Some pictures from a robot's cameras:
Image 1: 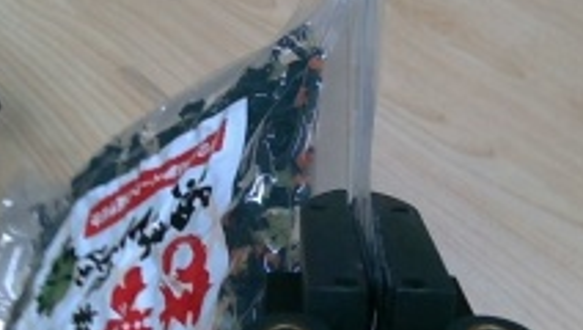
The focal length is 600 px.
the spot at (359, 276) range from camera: 3.3 inches
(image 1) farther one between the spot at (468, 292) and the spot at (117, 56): The spot at (117, 56)
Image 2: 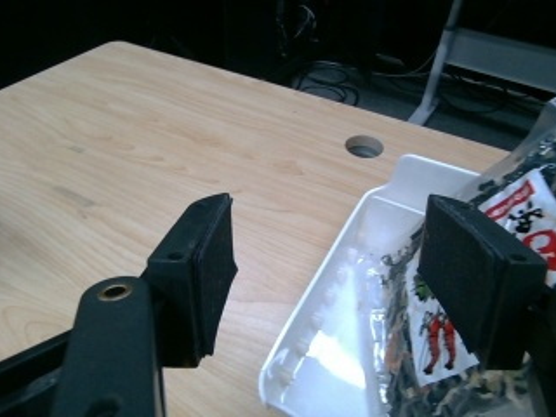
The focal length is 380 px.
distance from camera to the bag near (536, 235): 7.8 inches
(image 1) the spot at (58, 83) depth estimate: 13.8 inches
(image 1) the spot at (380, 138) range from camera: 12.4 inches
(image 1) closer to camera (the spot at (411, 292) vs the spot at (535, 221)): The spot at (411, 292)
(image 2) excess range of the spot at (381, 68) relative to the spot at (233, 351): 66.3 inches
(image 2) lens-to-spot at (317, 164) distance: 18.1 inches
